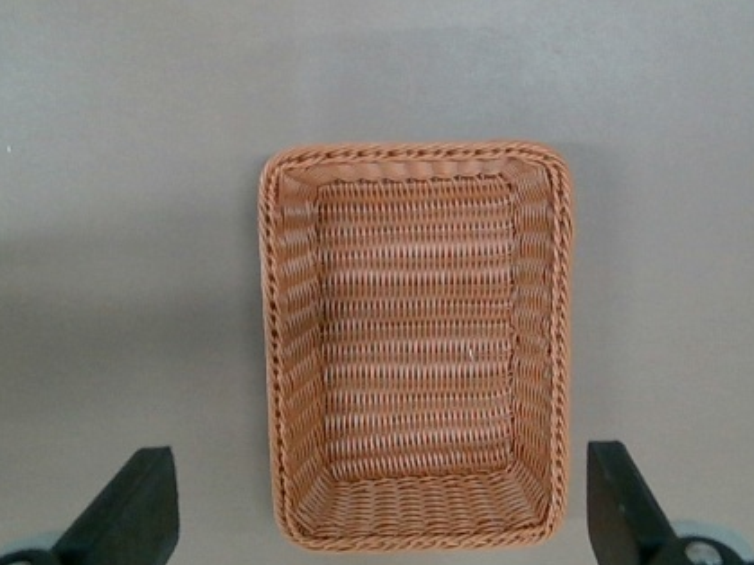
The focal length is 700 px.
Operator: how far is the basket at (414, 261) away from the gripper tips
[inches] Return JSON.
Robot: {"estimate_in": 17.3}
